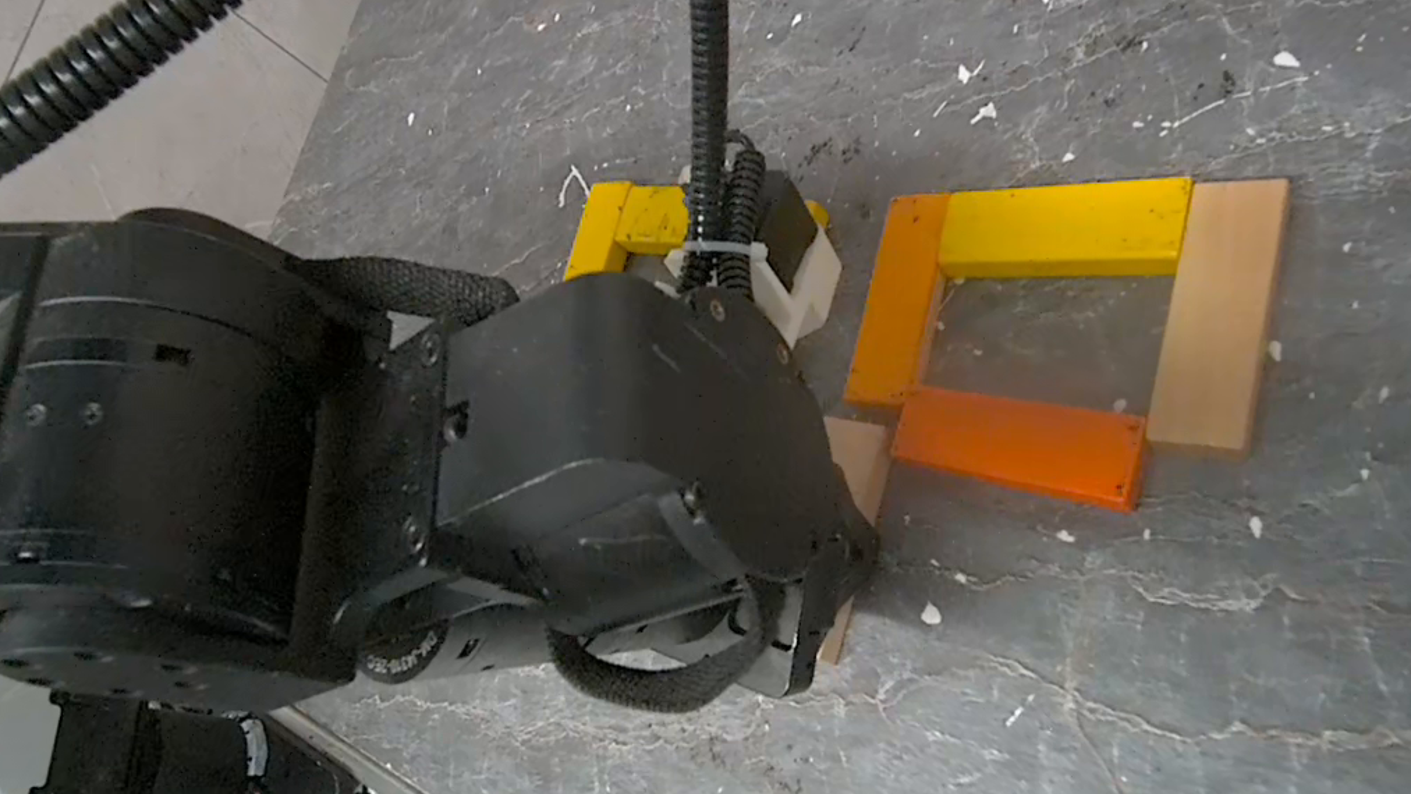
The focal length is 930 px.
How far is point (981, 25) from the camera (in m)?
0.417
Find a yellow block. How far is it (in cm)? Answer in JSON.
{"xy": [1099, 230], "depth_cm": 34.3}
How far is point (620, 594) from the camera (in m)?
0.185
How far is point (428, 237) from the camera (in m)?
0.620
